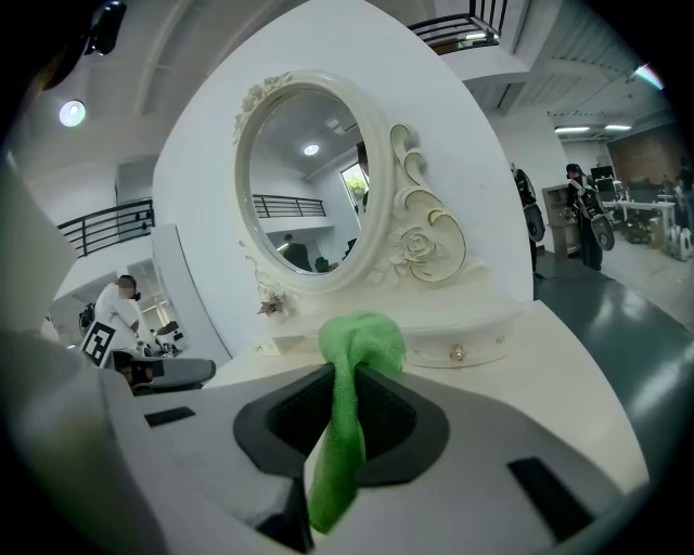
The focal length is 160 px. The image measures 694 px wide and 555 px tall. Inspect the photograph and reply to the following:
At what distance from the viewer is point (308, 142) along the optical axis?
352 mm

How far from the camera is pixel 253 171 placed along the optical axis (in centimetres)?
45.9

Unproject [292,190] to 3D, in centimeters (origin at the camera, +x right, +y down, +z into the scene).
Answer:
(-16.3, -26.4, 42.8)

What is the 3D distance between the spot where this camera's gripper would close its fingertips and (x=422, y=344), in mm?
183

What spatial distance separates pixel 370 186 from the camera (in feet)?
0.96

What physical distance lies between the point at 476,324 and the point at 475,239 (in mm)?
191

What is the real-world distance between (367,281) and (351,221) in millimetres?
146

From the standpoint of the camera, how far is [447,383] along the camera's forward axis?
197 millimetres

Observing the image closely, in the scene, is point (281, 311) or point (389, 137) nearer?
point (389, 137)

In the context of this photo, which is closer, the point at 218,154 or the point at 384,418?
the point at 384,418

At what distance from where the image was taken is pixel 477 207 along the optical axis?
9.70 inches

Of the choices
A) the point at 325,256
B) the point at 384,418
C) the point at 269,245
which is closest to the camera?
the point at 384,418

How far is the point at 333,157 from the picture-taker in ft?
1.12

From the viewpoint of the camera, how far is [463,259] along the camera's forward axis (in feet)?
0.86

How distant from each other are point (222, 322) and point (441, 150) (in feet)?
4.79

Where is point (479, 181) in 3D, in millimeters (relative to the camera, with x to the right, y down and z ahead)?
(247, -186, 229)

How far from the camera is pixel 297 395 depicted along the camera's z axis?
0.07 m

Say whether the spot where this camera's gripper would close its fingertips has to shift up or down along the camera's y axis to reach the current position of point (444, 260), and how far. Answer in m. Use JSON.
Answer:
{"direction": "up", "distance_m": 0.090}

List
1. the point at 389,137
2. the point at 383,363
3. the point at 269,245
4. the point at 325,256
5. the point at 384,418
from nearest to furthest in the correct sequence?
the point at 384,418 → the point at 383,363 → the point at 389,137 → the point at 325,256 → the point at 269,245

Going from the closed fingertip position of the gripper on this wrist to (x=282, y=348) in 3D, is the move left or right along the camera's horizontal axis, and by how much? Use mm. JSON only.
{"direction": "left", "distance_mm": 200}

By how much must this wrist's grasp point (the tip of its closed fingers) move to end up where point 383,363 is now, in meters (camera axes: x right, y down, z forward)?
(0.033, 0.008, 0.004)

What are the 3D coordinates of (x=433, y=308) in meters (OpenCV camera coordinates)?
(0.145, 0.048, 0.258)

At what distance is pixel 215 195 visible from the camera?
563 mm

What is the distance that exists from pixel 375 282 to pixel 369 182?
211 mm

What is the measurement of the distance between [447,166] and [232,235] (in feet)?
2.41

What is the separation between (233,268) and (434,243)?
76.5cm

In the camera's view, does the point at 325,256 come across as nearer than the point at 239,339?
Yes
